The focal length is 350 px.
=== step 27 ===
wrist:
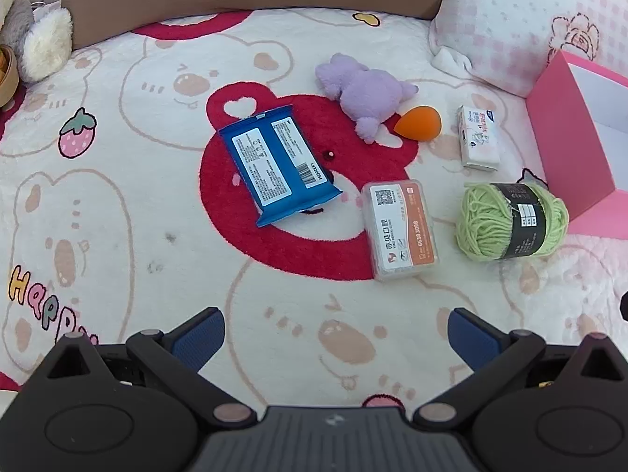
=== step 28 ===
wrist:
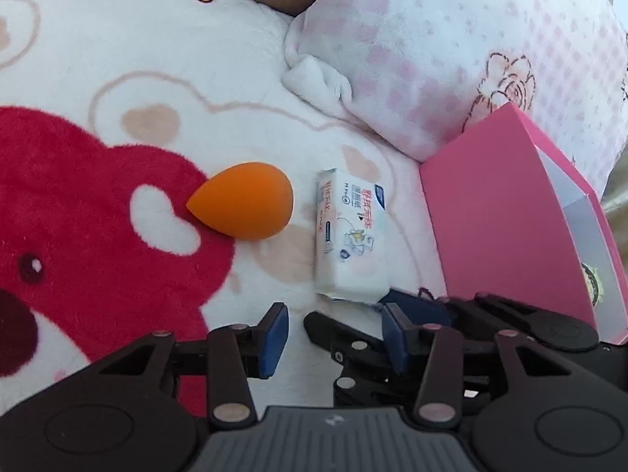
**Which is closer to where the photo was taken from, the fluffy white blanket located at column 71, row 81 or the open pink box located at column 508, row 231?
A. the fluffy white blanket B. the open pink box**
A

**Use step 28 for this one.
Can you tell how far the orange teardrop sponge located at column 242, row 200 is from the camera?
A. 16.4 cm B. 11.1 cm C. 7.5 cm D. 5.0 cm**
A

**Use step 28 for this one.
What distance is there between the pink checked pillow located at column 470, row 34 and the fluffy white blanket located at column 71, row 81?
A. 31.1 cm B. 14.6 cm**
A

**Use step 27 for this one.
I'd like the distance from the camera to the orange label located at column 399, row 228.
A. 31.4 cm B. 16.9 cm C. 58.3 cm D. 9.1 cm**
A

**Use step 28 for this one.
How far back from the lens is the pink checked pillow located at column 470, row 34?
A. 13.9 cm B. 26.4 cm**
B

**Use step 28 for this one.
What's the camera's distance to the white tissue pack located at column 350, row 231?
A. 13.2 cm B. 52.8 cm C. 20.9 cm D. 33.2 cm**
C

